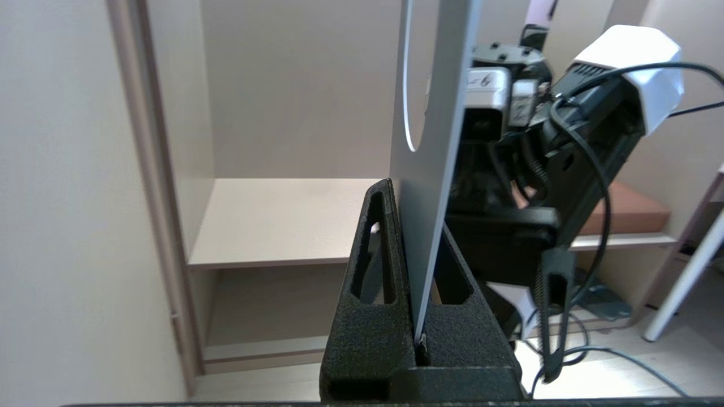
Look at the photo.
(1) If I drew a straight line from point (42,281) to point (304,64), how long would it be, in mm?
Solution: 949mm
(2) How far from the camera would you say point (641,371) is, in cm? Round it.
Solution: 123cm
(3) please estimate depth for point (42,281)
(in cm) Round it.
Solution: 37cm
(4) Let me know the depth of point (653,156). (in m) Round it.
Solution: 1.28m
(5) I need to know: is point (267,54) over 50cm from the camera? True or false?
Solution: True
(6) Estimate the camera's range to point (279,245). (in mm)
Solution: 976mm
